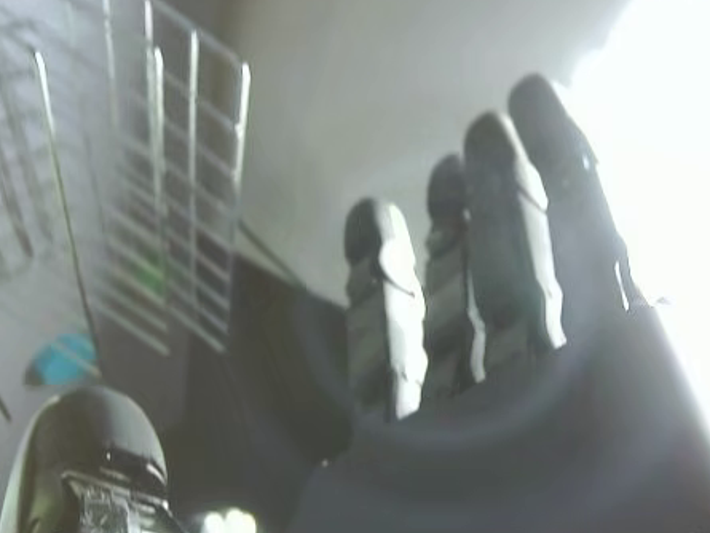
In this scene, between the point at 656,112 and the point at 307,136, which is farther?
the point at 307,136

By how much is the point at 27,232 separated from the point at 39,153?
0.059 meters

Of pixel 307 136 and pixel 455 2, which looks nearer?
pixel 455 2

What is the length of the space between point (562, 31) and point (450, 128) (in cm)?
10.5

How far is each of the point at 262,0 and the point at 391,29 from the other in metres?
0.099

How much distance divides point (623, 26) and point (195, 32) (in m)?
0.265

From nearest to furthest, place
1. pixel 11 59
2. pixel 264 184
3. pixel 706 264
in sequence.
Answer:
1. pixel 11 59
2. pixel 706 264
3. pixel 264 184

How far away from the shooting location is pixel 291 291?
591 millimetres

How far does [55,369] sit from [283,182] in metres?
0.257

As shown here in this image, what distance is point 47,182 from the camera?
1.234ft

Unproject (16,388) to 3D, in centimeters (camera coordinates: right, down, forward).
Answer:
(-27.5, 10.1, 46.5)

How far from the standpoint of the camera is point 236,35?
42.9 cm

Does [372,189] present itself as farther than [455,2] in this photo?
Yes

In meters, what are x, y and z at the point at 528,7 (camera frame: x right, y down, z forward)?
(0.115, -0.173, 0.340)

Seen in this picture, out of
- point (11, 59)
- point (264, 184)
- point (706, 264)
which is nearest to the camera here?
point (11, 59)

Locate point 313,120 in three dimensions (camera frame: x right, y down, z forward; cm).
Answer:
(-3.3, -12.1, 45.0)

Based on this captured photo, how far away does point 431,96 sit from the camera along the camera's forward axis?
0.399 metres

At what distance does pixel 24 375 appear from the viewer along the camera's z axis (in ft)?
1.524

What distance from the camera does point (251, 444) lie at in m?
0.774

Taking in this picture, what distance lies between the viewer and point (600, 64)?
1.126ft

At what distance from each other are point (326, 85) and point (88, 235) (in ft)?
0.704

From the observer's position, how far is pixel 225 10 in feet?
1.371

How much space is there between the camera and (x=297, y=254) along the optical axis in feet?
1.801
